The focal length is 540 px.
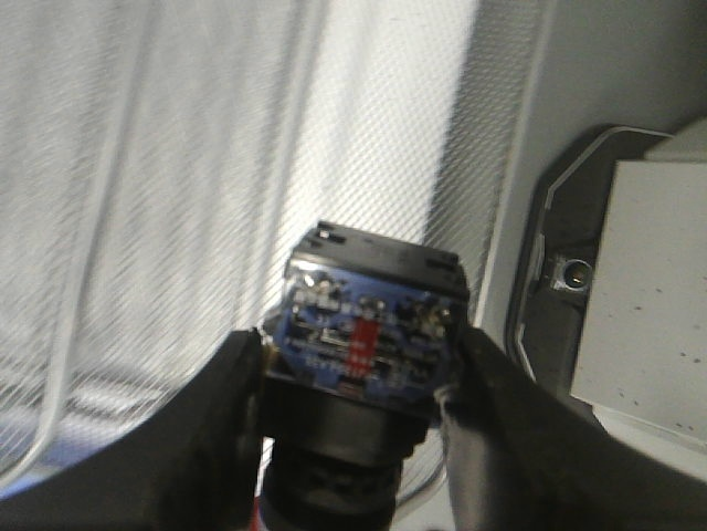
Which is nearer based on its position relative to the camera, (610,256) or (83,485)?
(83,485)

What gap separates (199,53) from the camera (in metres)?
0.33

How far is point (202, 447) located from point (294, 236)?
257mm

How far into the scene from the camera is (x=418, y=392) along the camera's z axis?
0.11 m

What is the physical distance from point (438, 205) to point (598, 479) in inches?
10.34

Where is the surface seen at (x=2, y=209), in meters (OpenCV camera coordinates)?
(-0.219, -0.020, 0.341)

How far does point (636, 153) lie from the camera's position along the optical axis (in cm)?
90.4

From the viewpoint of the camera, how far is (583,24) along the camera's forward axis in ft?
3.26

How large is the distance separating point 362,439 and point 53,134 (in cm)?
31.4

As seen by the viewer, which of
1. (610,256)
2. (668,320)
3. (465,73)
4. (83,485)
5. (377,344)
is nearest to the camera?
(83,485)

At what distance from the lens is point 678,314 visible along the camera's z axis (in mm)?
653

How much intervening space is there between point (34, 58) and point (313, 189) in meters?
0.19

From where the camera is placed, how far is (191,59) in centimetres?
33.1

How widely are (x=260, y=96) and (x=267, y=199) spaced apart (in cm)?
6.3

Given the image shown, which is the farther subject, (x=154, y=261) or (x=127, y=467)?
(x=154, y=261)

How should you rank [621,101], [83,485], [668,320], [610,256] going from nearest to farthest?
1. [83,485]
2. [668,320]
3. [610,256]
4. [621,101]

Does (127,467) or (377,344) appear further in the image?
(377,344)

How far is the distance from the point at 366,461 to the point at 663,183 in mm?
778

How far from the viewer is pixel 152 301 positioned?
13.39 inches

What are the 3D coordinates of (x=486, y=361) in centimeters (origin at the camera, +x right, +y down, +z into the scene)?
(2.4, 2.2, 10.1)

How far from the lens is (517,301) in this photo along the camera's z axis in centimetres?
97.2

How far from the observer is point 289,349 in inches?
4.35

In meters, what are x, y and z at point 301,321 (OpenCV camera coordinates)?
(-0.011, 0.016, 0.110)
